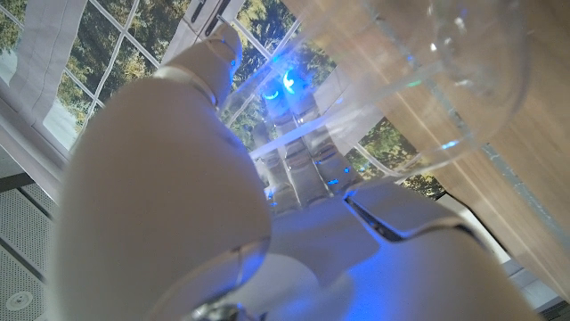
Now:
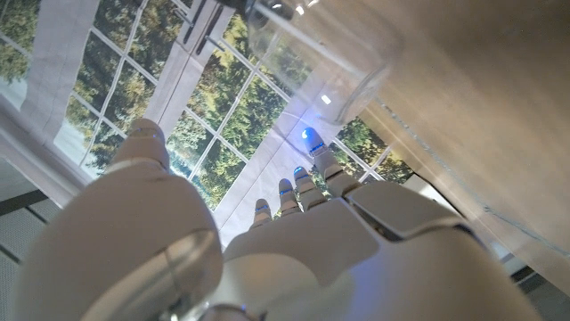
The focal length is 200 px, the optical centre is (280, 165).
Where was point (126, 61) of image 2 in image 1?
[125, 39]
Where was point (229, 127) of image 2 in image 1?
[238, 122]
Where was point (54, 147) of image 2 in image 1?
[44, 129]
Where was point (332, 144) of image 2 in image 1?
[353, 151]
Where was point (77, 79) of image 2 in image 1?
[70, 55]
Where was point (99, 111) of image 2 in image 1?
[93, 92]
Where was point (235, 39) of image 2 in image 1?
[251, 21]
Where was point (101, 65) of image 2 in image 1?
[97, 41]
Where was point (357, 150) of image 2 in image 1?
[382, 157]
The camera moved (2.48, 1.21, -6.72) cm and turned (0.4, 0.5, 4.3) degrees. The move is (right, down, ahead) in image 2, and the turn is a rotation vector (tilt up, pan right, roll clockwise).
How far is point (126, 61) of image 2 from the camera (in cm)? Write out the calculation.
In image 1: (125, 39)
Lens distortion: small, but non-square pixels can throw off triangulation
Depth ~ 57.5 cm
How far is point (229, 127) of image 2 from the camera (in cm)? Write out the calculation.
In image 1: (238, 122)
Lens distortion: small
Without the rotation = (238, 122) rotated by (-0.4, -0.5, -4.3) degrees = (233, 127)
Parallax in x = 233 - 229 = 4 px, too small to triangulate
Depth ~ 56.9 cm
